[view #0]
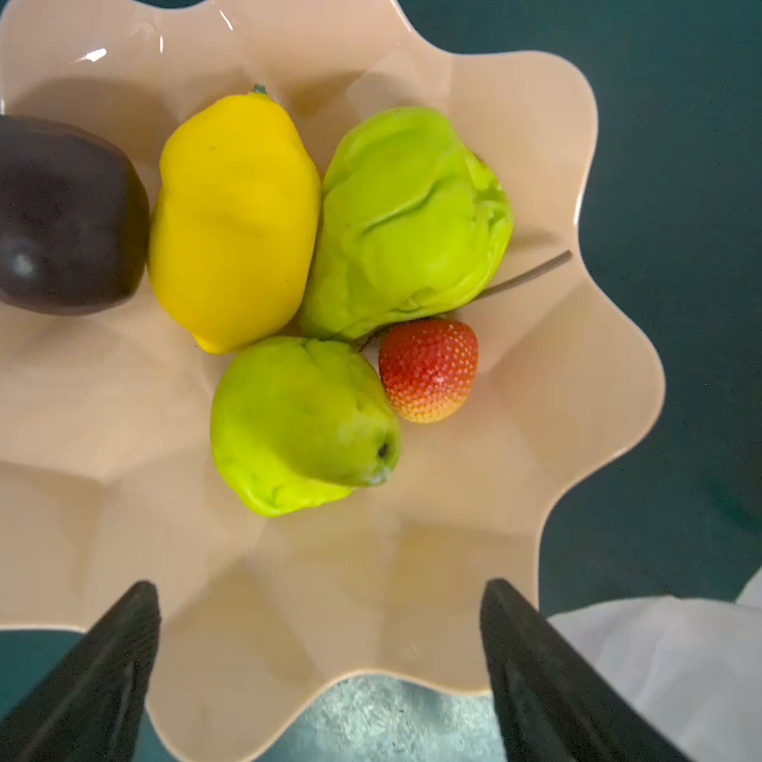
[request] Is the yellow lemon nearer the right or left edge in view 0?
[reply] left
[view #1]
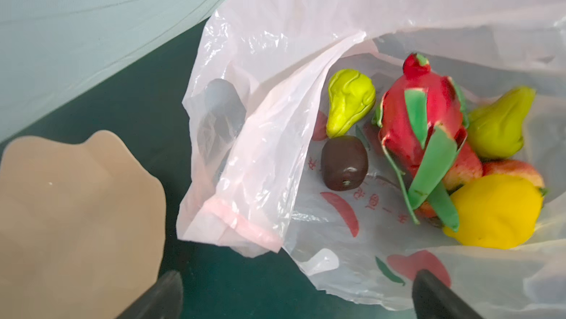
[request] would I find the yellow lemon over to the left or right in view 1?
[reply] right
